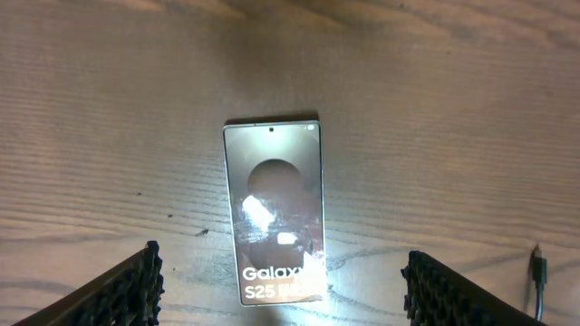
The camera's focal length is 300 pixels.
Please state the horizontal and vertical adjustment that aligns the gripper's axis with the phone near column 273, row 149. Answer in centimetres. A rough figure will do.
Move 1 centimetre to the left and 2 centimetres down.

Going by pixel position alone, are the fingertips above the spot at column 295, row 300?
Yes.

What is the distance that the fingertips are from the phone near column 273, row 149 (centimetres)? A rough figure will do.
15 centimetres away.

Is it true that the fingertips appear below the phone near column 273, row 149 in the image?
Yes.

